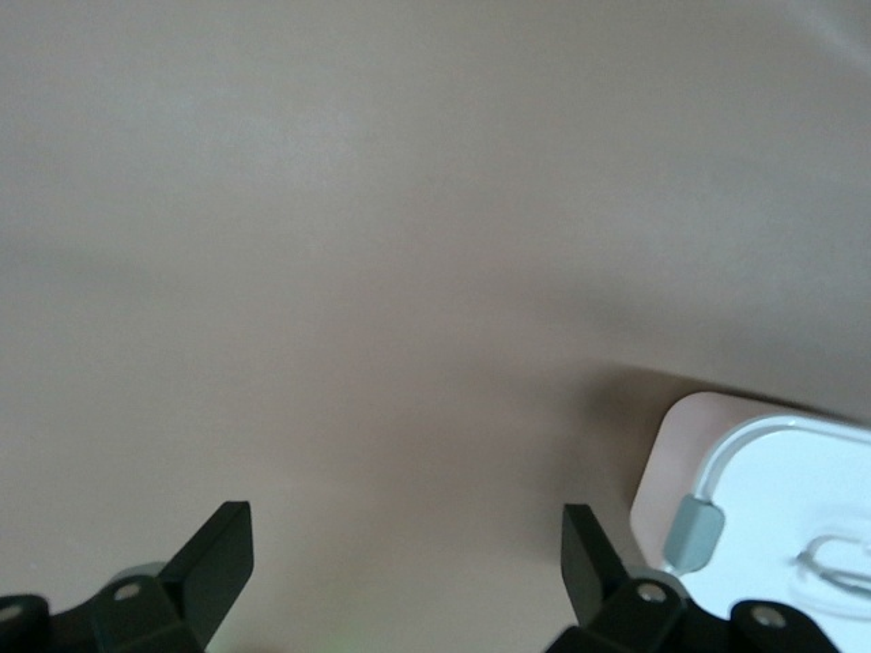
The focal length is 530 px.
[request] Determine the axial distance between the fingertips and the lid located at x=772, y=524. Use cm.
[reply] 27
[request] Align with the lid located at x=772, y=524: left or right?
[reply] right
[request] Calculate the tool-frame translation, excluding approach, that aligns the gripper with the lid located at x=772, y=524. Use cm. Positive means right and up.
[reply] 29, -12
